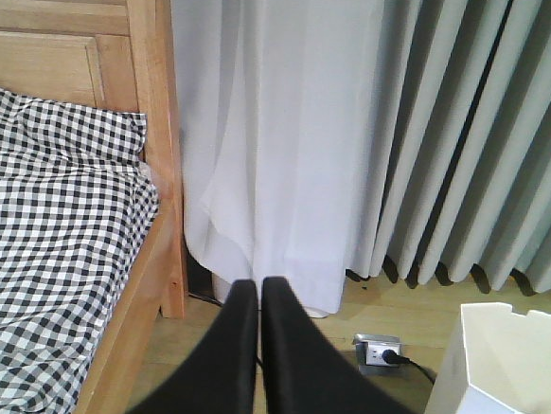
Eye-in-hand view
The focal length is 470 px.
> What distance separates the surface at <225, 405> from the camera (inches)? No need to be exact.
3
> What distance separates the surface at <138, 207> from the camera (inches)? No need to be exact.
34
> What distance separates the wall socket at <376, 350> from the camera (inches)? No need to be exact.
48
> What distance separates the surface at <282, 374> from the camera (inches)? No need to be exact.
3
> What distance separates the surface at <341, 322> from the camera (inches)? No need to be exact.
52
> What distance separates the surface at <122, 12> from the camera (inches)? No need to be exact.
32
